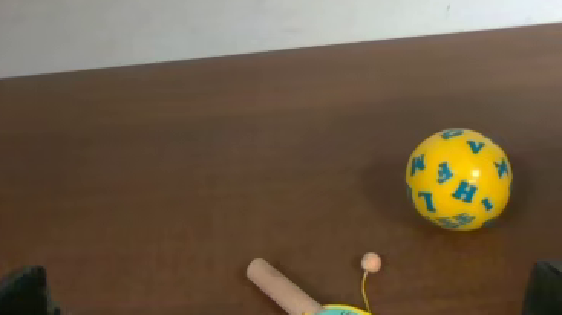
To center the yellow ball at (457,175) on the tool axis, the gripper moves 10.2 cm to the right and 10.1 cm down.
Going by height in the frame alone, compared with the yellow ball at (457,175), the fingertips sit lower.
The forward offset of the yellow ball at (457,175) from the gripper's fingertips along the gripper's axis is 19.4 cm.
